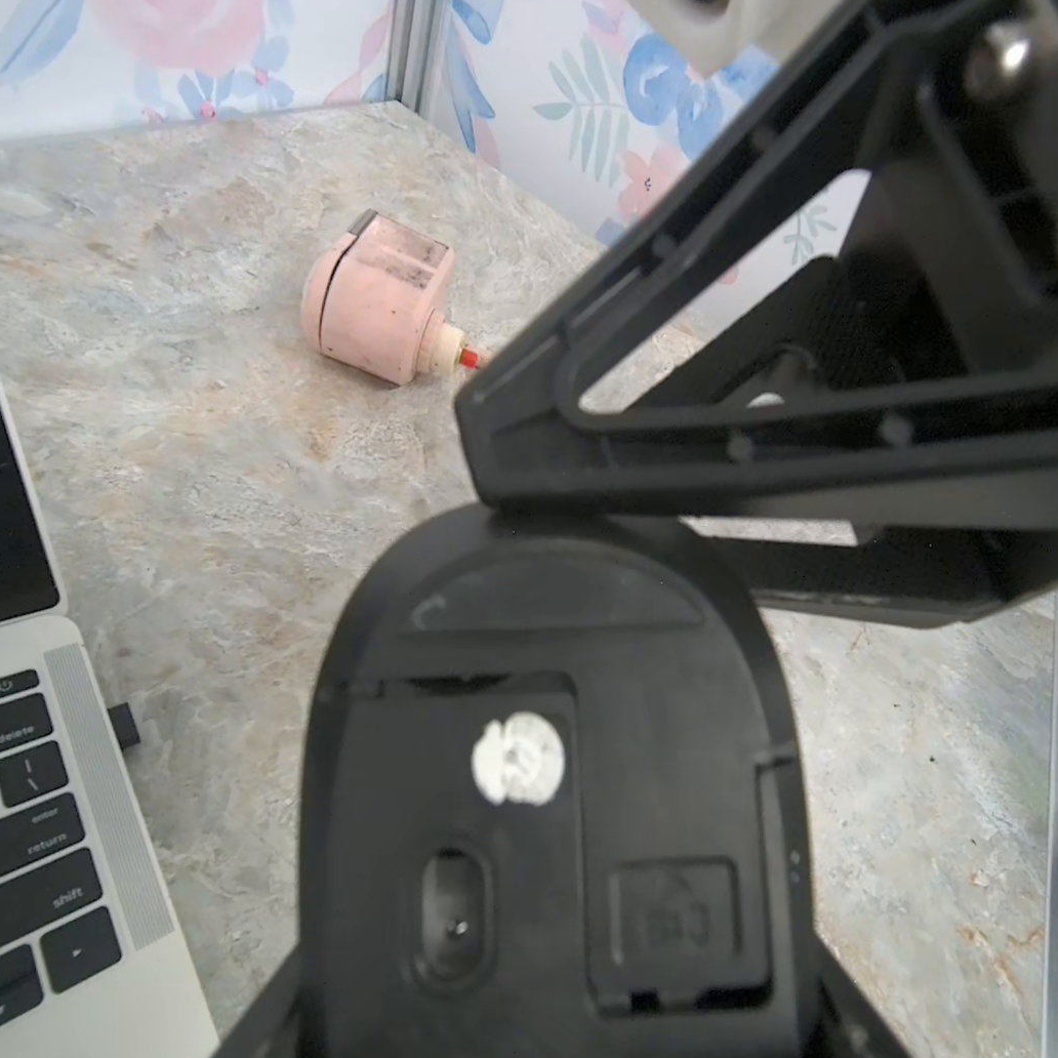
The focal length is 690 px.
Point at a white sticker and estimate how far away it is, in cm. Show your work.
Position in the image: (517, 758)
Opposite edges: (472, 758), (565, 758)
Apparent size = 565 - 472 = 93 px
True size ≈ 1.0 cm
Distance from the camera = focal length · true size / apparent size = 690 · 1.0 / 93 = 7.4 cm
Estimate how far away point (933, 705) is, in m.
0.398
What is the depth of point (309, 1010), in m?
0.070
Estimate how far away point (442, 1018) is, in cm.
7.0
